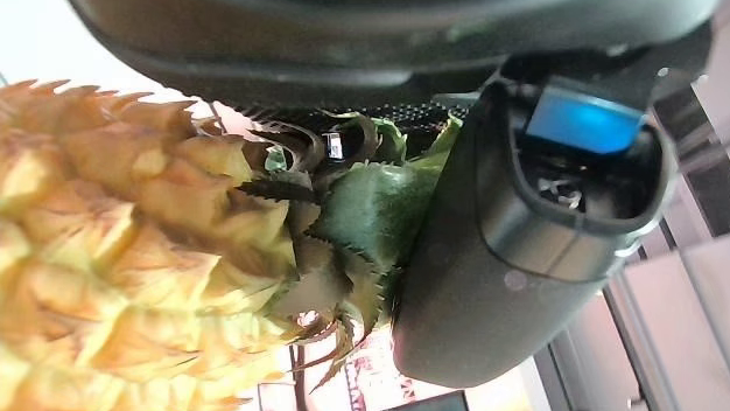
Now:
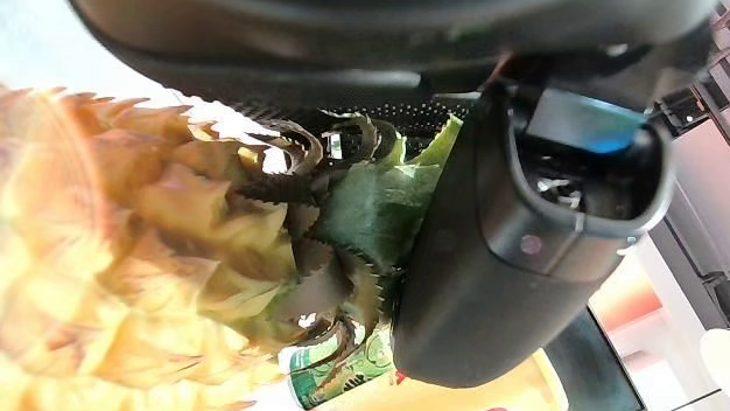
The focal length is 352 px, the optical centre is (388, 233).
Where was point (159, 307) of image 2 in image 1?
moved
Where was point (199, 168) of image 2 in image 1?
moved
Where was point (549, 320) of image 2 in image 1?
on the gripper
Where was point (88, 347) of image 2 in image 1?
moved
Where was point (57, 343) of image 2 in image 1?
moved
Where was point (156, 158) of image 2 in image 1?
moved
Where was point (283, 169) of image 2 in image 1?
moved
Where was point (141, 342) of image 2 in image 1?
moved
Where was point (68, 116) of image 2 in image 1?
moved
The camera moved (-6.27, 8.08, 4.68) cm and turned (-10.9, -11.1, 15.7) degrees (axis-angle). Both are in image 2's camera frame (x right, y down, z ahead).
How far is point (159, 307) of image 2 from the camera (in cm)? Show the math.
In image 1: it moved, so can't triangulate
Depth ≈ 7.0 cm
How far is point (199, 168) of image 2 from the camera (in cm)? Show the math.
In image 1: it moved, so can't triangulate
Depth ≈ 7.7 cm
